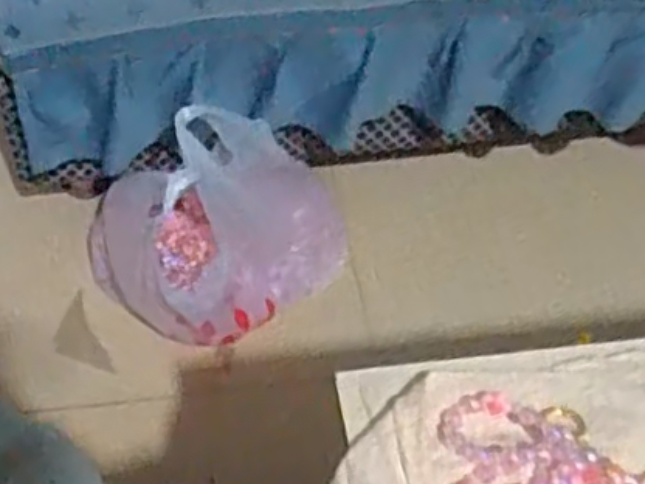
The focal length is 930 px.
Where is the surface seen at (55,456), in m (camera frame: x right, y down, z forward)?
(-0.099, 0.079, 0.336)

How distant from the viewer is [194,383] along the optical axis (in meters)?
1.090

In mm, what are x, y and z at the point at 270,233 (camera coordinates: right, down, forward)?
(-63, -10, 1108)

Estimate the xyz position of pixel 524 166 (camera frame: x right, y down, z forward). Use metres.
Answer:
(0.269, -0.102, 1.294)

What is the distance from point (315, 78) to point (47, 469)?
2.358ft

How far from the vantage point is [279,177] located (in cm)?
109.8

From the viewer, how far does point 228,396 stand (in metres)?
1.095

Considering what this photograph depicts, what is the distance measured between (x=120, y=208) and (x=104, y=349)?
17.1 cm

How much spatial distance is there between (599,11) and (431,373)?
23.51 inches

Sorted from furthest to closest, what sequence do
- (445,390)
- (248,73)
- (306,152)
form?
(306,152) > (248,73) > (445,390)

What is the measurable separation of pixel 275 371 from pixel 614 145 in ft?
1.850

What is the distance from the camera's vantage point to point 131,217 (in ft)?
3.576

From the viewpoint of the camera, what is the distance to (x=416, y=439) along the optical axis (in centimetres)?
48.3

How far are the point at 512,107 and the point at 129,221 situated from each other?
1.529 ft

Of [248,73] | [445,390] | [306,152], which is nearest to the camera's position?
[445,390]

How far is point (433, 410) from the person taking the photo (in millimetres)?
498

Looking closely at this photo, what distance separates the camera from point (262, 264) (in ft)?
3.569

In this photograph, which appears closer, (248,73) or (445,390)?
(445,390)

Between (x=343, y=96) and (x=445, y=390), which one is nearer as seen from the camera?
(x=445, y=390)

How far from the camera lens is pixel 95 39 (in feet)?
2.935

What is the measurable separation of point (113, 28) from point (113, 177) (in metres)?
0.240

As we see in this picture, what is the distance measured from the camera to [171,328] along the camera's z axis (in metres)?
1.103
